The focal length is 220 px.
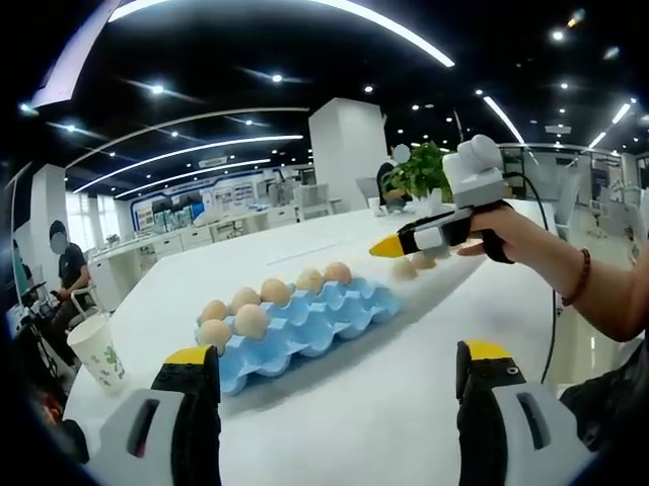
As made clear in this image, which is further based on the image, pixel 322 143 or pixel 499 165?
pixel 322 143

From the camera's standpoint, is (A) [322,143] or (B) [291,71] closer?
(B) [291,71]

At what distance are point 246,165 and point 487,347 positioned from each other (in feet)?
21.196

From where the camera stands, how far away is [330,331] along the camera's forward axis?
7.78 inches

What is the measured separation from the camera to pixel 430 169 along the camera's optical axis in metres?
0.794

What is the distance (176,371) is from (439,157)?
1.017 m

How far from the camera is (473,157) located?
177 mm

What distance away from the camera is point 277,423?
122mm

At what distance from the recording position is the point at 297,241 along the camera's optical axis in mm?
753

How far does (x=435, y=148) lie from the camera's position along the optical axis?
805mm

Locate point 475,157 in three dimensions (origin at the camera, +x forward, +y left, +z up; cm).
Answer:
(17.6, -14.9, 9.3)

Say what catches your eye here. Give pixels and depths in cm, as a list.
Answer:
- blue egg tray (304,322): 21.6 cm

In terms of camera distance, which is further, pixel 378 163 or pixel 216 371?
pixel 378 163

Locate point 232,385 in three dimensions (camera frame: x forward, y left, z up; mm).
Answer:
(142, 87, -120)

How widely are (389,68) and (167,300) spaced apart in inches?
151.28

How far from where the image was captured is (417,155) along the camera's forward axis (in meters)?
0.846

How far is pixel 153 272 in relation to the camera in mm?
597

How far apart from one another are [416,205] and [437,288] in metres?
0.761
